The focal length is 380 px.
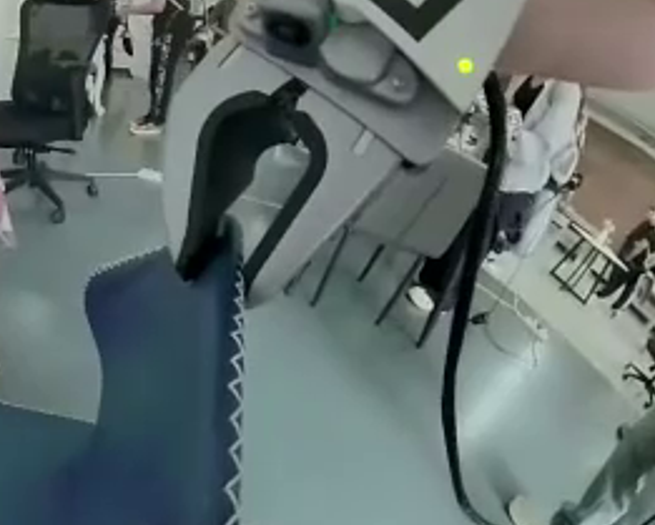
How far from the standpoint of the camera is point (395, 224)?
4.507ft

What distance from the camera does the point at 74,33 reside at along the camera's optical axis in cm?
133.5

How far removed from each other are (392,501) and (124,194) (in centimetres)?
183.2

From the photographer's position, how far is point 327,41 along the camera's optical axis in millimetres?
147

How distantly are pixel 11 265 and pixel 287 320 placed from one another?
110.9cm

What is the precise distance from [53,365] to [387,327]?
1380 millimetres

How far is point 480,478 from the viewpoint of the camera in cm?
131.6

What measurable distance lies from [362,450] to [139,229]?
51.86 inches

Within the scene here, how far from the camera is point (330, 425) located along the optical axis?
1.156m

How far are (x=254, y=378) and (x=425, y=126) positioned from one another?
113.3cm

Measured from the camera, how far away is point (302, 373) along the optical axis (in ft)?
4.234

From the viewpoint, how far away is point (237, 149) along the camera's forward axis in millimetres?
192

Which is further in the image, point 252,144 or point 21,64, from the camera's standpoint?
point 21,64

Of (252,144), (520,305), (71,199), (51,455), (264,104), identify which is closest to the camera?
(264,104)

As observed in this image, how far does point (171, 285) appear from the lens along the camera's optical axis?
0.579ft

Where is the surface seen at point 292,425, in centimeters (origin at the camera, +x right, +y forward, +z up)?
(-8.6, 108.9, -49.3)

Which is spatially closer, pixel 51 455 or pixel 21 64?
pixel 51 455

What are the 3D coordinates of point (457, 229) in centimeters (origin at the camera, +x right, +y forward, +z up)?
(45.1, 139.4, 11.9)

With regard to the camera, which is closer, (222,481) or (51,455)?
(222,481)

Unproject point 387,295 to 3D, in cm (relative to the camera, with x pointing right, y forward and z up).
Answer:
(30.5, 198.9, -15.8)

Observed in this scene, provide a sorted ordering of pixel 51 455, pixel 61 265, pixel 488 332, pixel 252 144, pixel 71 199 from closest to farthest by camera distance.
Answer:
pixel 252 144 < pixel 51 455 < pixel 61 265 < pixel 71 199 < pixel 488 332

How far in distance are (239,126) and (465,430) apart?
1616 mm

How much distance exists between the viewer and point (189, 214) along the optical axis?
6.78 inches
